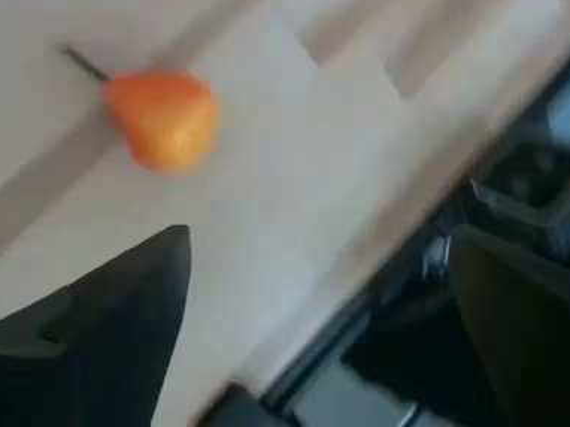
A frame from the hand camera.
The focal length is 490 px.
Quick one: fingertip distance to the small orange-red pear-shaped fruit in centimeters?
6.5
